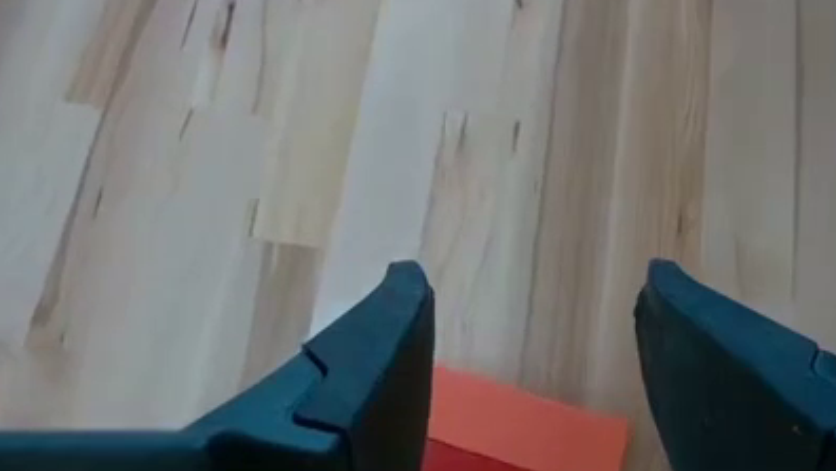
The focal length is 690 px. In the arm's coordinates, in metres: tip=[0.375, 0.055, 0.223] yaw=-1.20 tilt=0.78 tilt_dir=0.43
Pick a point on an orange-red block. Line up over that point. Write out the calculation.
Orange-red block: pixel (516, 431)
Going straight down, the gripper lands at: (521, 416)
Offset right in the image ≈ -0.002 m
Offset up in the image ≈ -0.006 m
Image right, in the arm's axes = (cos(yaw), sin(yaw)) = (cos(-1.20), sin(-1.20)) = (0.362, -0.932)
Image up, in the arm's axes = (-sin(yaw), cos(yaw)) = (0.932, 0.362)
Move = offset right × image right + offset up × image up = -0.002 × (0.362, -0.932) + (-0.006) × (0.932, 0.362) = (-0.006, 0.000) m
New position = tip + move = (0.375, 0.055) + (-0.006, 0.000) = (0.369, 0.055) m
Length of the move = √((-0.006)² + 0.000²) = 0.006 m
Lined up before the move (within 0.02 m)? 0.006 < 0.02, so yes
